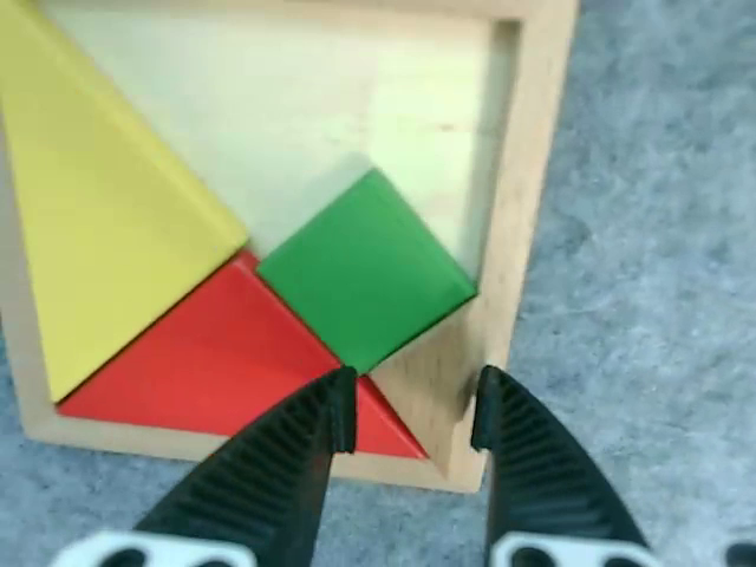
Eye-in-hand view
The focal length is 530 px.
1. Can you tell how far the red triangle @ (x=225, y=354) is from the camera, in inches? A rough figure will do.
5
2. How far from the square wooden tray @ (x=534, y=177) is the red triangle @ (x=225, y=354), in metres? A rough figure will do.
0.08
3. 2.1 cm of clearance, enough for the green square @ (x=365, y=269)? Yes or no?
No.
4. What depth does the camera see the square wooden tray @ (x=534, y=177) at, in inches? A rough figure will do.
4
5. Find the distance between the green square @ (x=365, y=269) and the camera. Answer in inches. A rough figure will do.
5
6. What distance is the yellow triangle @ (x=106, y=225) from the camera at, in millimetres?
115
